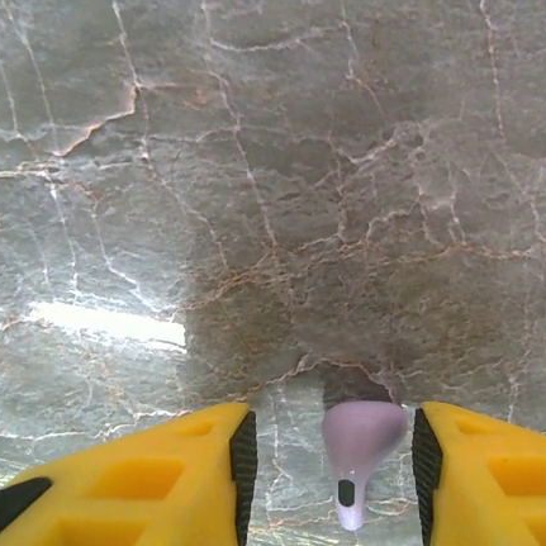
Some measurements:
Question: I want to know how far the lilac earbud at (362, 431) is from the camera. Answer in cm. Number only.
Answer: 9.6

Question: Before grasping the lilac earbud at (362, 431), what lateral and vertical alignment move is needed? Answer in cm. Number only. Use signs: + is right and down.
Answer: +0.5, +0.3

